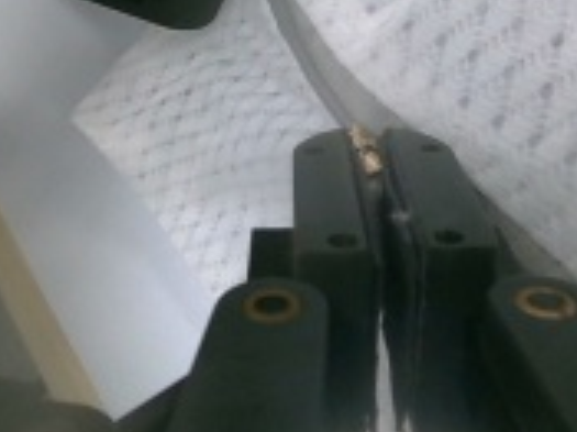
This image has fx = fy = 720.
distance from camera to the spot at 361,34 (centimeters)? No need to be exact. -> Its depth is about 15 centimeters.
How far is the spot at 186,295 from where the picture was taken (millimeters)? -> I'd estimate 194 millimeters.
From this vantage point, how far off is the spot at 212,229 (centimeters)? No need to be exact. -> 17 centimeters, roughly.
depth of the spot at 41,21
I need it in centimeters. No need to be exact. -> 25 centimeters from the camera.
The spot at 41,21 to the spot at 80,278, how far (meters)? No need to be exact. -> Best guess: 0.10 meters.
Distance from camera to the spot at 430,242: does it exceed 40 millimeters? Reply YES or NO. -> YES
